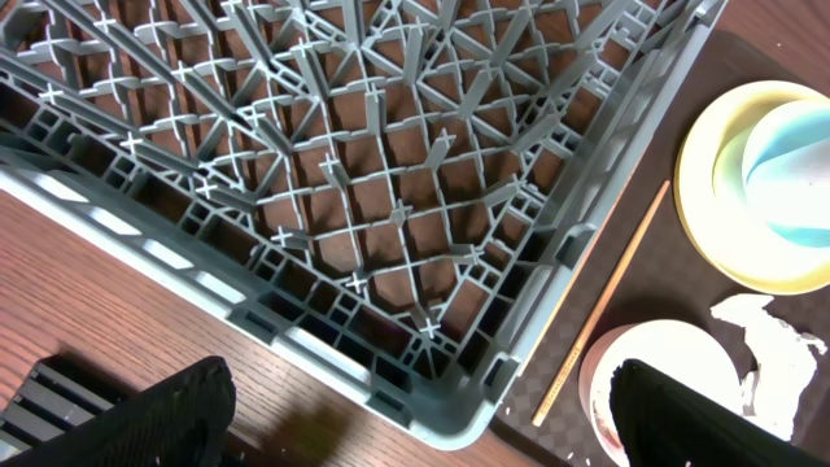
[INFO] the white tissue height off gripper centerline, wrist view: 20 cm down.
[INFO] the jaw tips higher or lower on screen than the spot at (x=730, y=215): Lower.
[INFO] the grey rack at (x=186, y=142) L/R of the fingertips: Left.
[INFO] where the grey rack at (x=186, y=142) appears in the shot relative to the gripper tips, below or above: Above.
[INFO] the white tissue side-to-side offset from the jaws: 30 cm right.
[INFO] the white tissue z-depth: 35 cm.
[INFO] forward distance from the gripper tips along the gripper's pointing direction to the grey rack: 26 cm.
